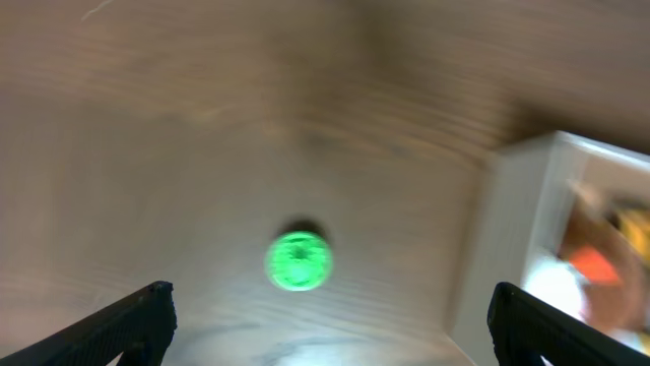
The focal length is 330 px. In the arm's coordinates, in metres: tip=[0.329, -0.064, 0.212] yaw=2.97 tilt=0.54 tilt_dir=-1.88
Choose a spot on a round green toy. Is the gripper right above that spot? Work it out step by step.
Round green toy: pixel (299, 257)
Spot straight below the gripper: (308, 238)
Error right in the picture ≈ -0.009 m
Error up in the picture ≈ -0.017 m
Picture right, in the arm's axes = (cos(yaw), sin(yaw)) = (cos(2.97), sin(2.97)) = (-0.985, 0.171)
Picture up, in the arm's axes = (-sin(yaw), cos(yaw)) = (-0.171, -0.985)
Move = error right * picture right + error up * picture up = -0.009 * (-0.985, 0.171) + (-0.017) * (-0.171, -0.985) = (0.012, 0.015) m
New position = tip + move = (0.329, -0.064) + (0.012, 0.015) = (0.341, -0.049) m
Distance to move = sqrt(0.012^2 + 0.015^2) = 0.019 m
Lined up (within 0.02 m)? 0.019 < 0.02, so yes
